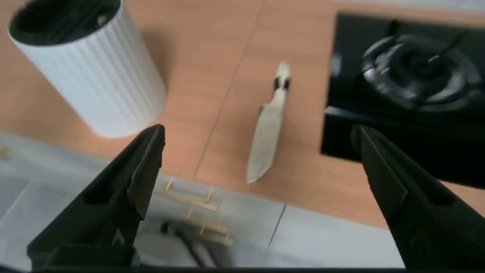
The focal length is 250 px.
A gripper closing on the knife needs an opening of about 4.5 cm.
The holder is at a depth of 31.5 cm.
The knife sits 43.1 cm from the camera.
